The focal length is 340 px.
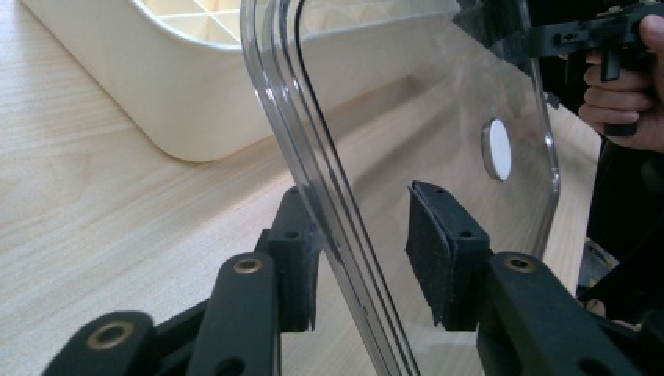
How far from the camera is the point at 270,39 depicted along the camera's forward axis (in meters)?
0.077

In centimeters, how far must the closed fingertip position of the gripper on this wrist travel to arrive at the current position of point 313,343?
7.6

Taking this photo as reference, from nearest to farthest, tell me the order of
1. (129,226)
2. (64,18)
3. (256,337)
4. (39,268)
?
(256,337) < (39,268) < (129,226) < (64,18)

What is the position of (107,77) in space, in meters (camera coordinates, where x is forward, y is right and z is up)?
(0.177, -0.118, 0.058)

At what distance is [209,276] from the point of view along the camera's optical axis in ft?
0.506

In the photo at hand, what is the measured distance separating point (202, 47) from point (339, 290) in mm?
126

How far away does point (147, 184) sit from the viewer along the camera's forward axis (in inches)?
6.68

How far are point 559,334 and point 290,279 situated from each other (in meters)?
0.049

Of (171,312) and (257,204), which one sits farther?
(257,204)

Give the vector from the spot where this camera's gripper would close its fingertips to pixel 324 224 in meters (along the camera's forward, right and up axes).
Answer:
(-0.030, -0.011, -0.001)

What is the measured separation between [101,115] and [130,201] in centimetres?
5.9

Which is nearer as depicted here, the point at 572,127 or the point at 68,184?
the point at 68,184

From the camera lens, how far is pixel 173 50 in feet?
0.418

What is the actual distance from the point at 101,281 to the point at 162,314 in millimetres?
28

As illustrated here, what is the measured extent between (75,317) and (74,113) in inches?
4.29

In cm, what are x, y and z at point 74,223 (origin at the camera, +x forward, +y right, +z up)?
(14.5, -11.1, -1.5)

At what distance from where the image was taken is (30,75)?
18.1 centimetres

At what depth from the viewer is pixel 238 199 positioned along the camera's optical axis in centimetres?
18.5

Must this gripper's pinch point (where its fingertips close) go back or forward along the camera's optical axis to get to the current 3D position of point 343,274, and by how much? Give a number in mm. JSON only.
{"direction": "back", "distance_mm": 27}

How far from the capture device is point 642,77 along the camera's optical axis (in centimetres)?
29.3

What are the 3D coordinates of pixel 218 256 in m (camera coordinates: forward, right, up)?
(0.162, -0.054, -0.032)

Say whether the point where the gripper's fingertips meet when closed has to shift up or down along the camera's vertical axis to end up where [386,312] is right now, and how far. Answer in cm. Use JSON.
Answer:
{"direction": "down", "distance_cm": 2.5}

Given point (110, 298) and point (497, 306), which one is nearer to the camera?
point (497, 306)

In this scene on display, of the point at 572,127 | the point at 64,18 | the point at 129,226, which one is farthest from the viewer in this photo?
the point at 572,127

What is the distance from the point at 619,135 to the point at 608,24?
0.370ft

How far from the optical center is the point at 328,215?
0.272 ft

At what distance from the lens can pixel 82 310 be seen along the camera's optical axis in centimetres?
12.8
